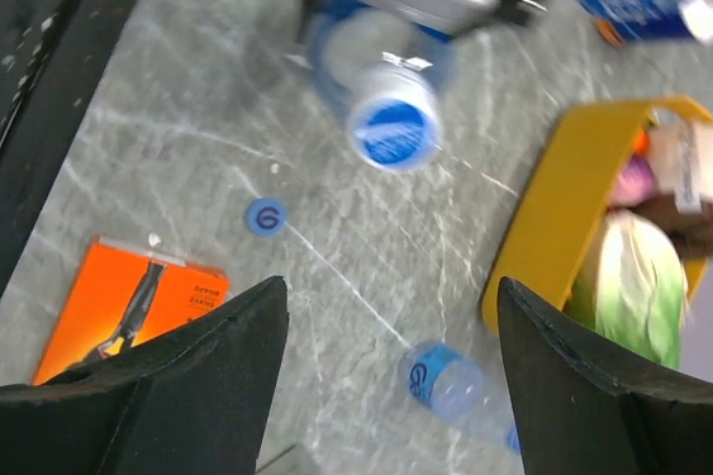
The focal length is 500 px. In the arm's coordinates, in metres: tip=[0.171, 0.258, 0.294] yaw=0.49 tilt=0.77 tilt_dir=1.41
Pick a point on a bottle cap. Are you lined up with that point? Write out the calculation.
Bottle cap: pixel (391, 123)
Spot straight below the gripper: (218, 162)
Gap right in the image: about 0.014 m
Gap up in the image: about 0.046 m
Image right, in the arm's axes = (cos(yaw), sin(yaw)) = (cos(0.49), sin(0.49)) = (0.882, 0.471)
Image up, in the arm's axes = (-sin(yaw), cos(yaw)) = (-0.471, 0.882)
Move = gap right * image right + gap up * image up = 0.014 * (0.882, 0.471) + 0.046 * (-0.471, 0.882) = (-0.009, 0.047) m
New position = tip + move = (0.171, 0.258) + (-0.009, 0.047) = (0.162, 0.305) m
Distance to move = sqrt((-0.009)^2 + 0.047^2) = 0.048 m
Lined up (within 0.02 m)? 0.048 >= 0.02, so no
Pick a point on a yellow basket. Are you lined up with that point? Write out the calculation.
Yellow basket: pixel (564, 204)
Spot straight below the gripper: (218, 162)
Gap right in the image: about 0.305 m
Gap up in the image: about -0.056 m
Image right, in the arm's axes = (cos(yaw), sin(yaw)) = (cos(0.49), sin(0.49)) = (0.882, 0.471)
Image up, in the arm's axes = (-sin(yaw), cos(yaw)) = (-0.471, 0.882)
Move = gap right * image right + gap up * image up = 0.305 * (0.882, 0.471) + (-0.056) * (-0.471, 0.882) = (0.295, 0.094) m
New position = tip + move = (0.171, 0.258) + (0.295, 0.094) = (0.466, 0.352) m
Distance to move = sqrt(0.295^2 + 0.094^2) = 0.310 m
Lined up (within 0.02 m)? 0.310 >= 0.02, so no
